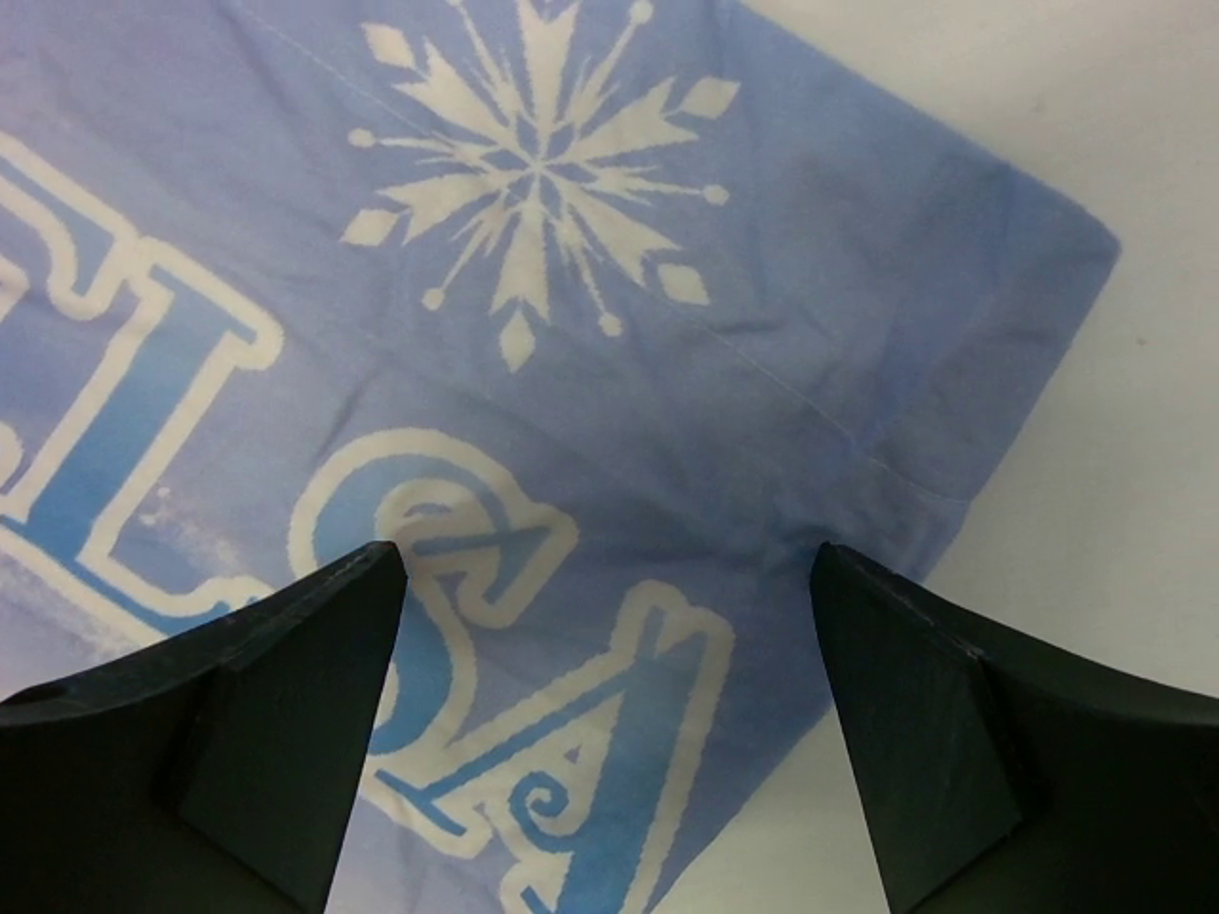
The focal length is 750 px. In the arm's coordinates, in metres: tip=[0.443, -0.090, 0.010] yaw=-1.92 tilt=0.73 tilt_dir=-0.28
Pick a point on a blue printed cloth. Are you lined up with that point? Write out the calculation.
Blue printed cloth: at (599, 303)
Where the gripper would land if lowered straight down: (603, 558)
Offset right in the picture ≈ -0.001 m
Offset up in the picture ≈ 0.050 m
Picture right, in the arm's axes = (cos(yaw), sin(yaw)) = (cos(-1.92), sin(-1.92)) = (-0.342, -0.940)
Picture up, in the arm's axes = (-sin(yaw), cos(yaw)) = (0.940, -0.342)
Move = offset right · picture right + offset up · picture up = -0.001 · (-0.342, -0.940) + 0.050 · (0.940, -0.342) = (0.047, -0.016) m
New position = tip + move = (0.443, -0.090) + (0.047, -0.016) = (0.490, -0.106) m
Distance to move = √(0.047² + (-0.016)²) = 0.050 m
Lined up (within 0.02 m)? 0.050 ≥ 0.02, so no
